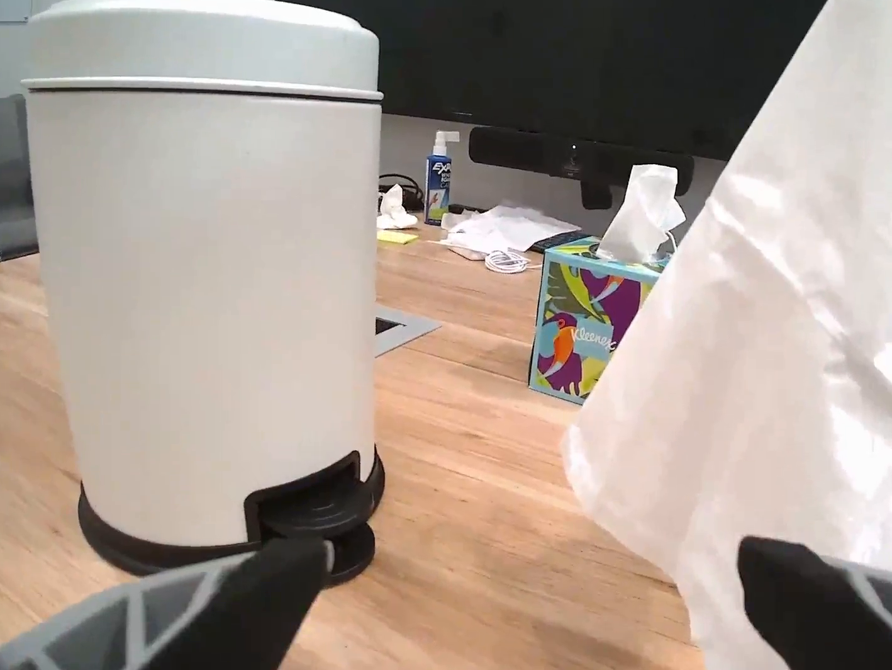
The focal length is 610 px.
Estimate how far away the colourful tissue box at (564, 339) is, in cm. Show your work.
Real span ≈ 13.4 cm
Opposite edges: (540, 391), (604, 259)
Apparent span = √((604 − 540)² + (391 − 259)²) = 147 px
Depth = focal length × real span / apparent span = 610 × 13.4 / 147 = 55.6 cm
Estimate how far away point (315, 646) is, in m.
0.27
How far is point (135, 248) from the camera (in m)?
0.23
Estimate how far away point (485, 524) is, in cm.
37.5
